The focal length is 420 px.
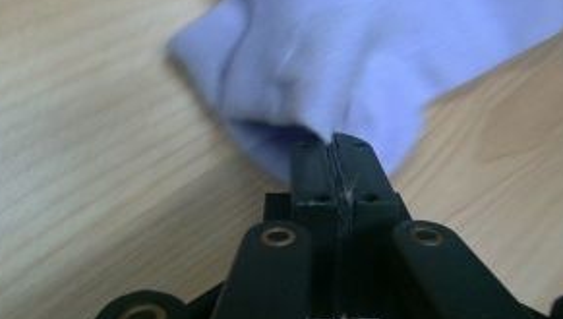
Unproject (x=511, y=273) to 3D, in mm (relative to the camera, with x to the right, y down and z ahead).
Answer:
(76, 38, 136)

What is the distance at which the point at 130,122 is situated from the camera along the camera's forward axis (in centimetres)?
11.5

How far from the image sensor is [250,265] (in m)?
0.065

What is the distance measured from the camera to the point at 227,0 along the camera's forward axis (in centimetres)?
12.5

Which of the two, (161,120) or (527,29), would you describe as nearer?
(161,120)

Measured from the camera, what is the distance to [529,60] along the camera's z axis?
175 millimetres

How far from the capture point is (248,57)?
0.373ft

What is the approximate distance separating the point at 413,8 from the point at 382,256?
4.40 inches

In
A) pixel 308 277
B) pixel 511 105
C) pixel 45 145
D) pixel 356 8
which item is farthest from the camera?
pixel 511 105

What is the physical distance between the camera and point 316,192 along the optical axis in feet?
0.270

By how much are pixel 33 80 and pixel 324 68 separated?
0.077m

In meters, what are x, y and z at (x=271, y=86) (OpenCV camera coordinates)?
(-0.002, -0.019, 0.109)

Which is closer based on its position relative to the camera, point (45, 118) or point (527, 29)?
point (45, 118)

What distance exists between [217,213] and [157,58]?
0.049m

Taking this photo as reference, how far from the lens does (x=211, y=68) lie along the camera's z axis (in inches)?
4.64

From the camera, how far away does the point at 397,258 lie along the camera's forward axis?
0.226 ft

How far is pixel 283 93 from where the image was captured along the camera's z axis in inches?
4.20

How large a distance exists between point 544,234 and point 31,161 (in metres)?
0.163

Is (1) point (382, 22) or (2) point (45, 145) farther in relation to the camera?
(1) point (382, 22)

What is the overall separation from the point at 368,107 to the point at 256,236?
0.213 ft

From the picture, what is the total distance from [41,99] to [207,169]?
47mm

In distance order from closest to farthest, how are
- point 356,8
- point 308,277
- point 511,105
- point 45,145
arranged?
point 308,277
point 45,145
point 356,8
point 511,105

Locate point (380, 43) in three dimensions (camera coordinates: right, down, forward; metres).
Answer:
(0.032, -0.038, 0.137)
